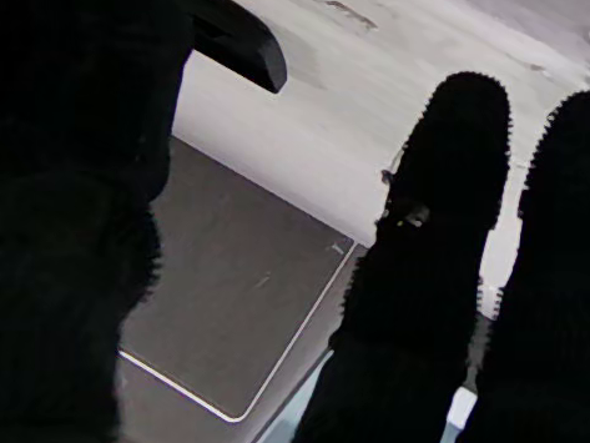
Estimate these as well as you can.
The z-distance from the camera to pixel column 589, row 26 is 0.11 m.
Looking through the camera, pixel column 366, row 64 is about 0.19 m away.
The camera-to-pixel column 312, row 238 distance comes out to 0.58 m.
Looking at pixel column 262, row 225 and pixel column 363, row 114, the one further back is pixel column 262, row 225.
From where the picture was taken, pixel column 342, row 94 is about 0.22 m away.
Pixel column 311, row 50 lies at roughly 0.20 m from the camera.
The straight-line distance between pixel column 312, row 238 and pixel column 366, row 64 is 0.40 m.
